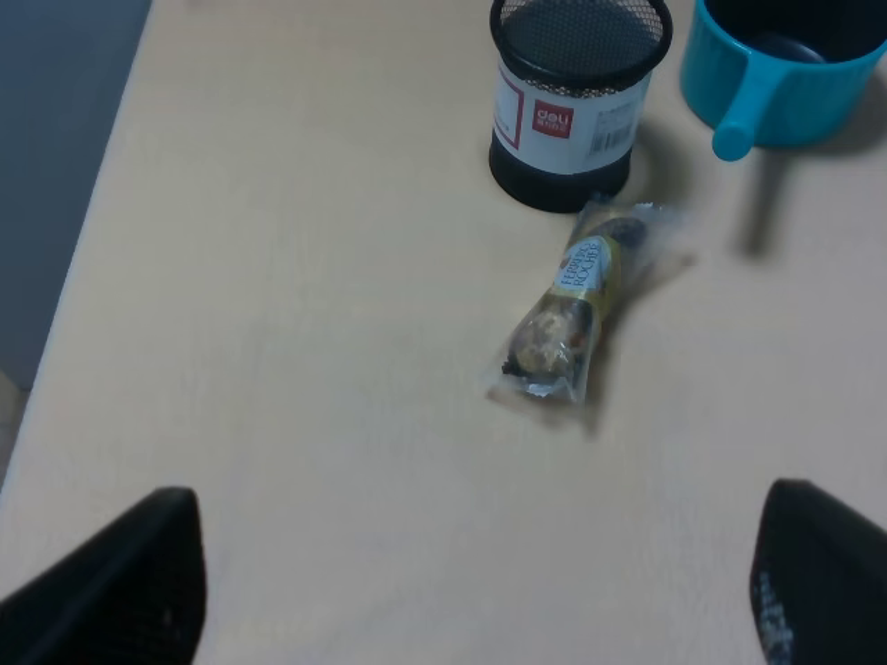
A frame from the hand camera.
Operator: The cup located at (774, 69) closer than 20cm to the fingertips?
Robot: nope
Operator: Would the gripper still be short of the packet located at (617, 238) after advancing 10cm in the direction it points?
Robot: yep
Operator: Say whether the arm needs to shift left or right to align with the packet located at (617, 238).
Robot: right
